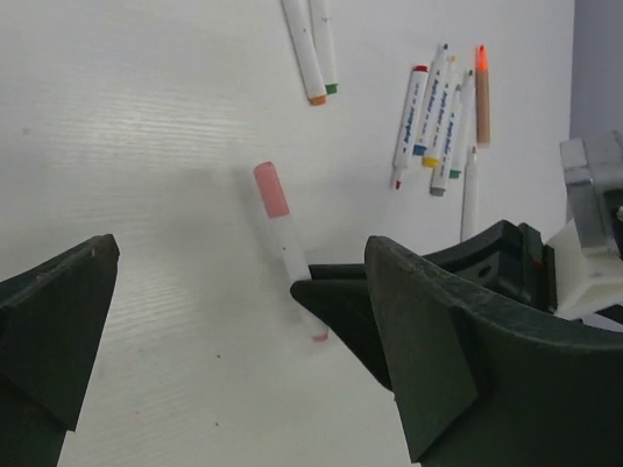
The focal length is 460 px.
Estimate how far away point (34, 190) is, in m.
0.22
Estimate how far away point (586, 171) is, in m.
0.18
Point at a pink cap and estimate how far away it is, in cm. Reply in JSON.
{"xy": [267, 176], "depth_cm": 28.6}
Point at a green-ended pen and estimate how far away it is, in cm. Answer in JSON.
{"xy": [318, 18], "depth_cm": 31.8}
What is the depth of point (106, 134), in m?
0.24
